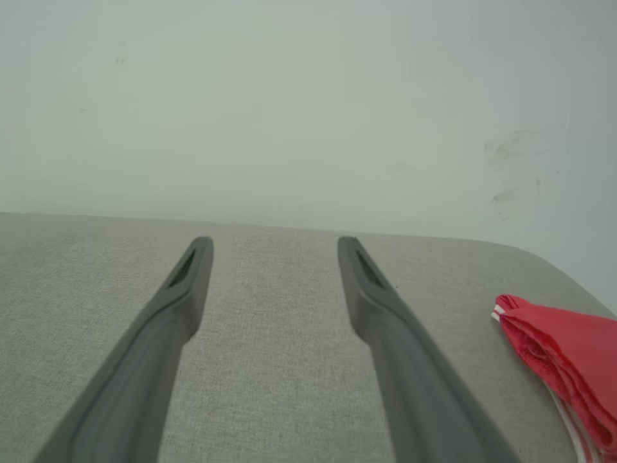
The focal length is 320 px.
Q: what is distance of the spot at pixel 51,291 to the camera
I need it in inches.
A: About 11.8 inches from the camera.
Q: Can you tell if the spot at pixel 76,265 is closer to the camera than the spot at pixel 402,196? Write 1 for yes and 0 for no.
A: 1
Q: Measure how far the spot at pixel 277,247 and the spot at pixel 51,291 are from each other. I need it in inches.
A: My estimate is 10.4 inches.
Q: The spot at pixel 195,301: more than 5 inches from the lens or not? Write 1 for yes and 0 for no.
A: 0
